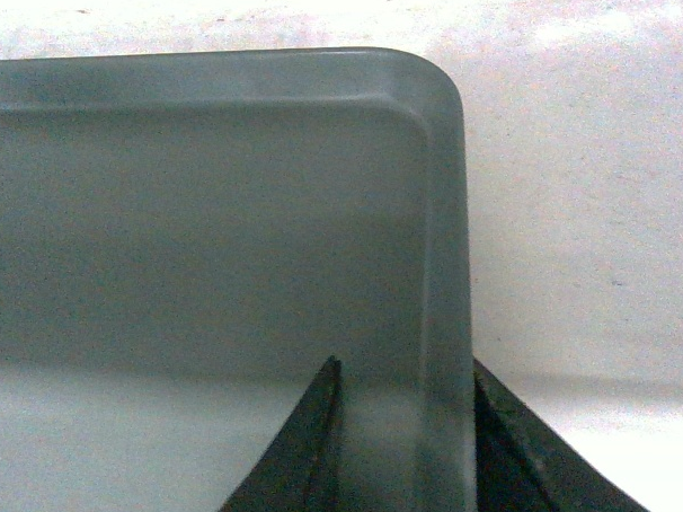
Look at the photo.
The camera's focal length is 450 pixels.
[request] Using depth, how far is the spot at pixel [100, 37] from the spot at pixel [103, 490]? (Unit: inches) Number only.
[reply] 8.6
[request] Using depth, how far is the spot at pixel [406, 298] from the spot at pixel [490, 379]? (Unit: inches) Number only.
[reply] 1.3
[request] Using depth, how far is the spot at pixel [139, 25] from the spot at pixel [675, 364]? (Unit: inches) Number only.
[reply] 10.3
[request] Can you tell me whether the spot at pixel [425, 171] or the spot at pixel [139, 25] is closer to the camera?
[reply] spot at pixel [425, 171]
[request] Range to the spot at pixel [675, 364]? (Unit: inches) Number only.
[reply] 3.9
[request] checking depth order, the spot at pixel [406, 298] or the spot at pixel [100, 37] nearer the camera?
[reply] spot at pixel [406, 298]
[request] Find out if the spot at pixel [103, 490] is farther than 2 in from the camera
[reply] Yes
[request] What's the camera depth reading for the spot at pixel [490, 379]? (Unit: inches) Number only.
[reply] 3.2
